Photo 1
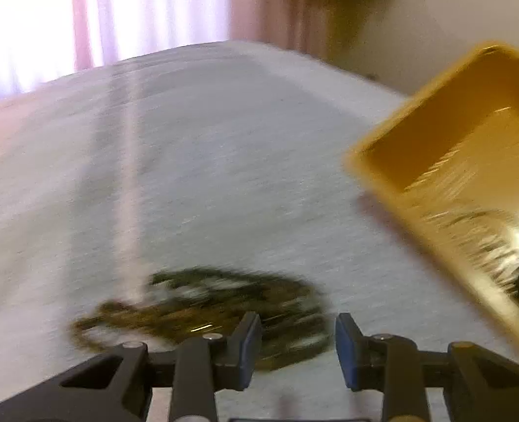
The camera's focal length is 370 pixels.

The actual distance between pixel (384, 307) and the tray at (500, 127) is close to 22.7 cm.
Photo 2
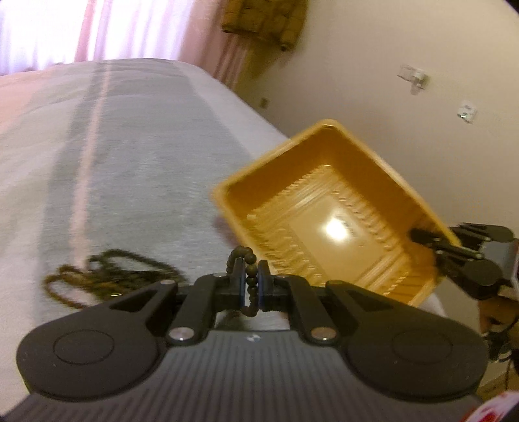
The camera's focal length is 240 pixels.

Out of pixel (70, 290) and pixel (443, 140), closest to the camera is pixel (70, 290).
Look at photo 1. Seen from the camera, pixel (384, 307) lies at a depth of 22.4 cm.
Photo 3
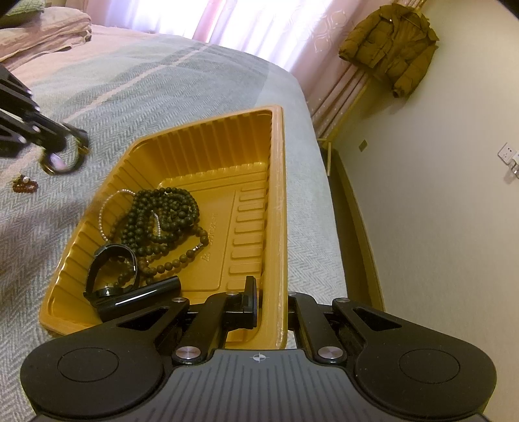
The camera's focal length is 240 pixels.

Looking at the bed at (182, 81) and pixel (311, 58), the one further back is pixel (311, 58).
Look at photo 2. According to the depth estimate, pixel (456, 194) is 86.6 cm from the camera.
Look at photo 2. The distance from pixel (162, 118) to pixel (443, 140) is 120.1 cm.
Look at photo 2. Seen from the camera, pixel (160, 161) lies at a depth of 40.3 cm.
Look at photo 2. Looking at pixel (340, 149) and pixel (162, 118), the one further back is pixel (162, 118).
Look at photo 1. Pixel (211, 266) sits 28.0 cm from the camera.
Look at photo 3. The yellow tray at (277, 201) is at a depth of 15.0 cm.
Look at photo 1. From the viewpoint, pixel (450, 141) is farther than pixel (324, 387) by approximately 13.4 cm.
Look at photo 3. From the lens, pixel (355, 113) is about 168.7 cm away.
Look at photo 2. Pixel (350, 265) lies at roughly 29.3 cm from the camera.
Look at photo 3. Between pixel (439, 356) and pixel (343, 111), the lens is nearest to pixel (439, 356).
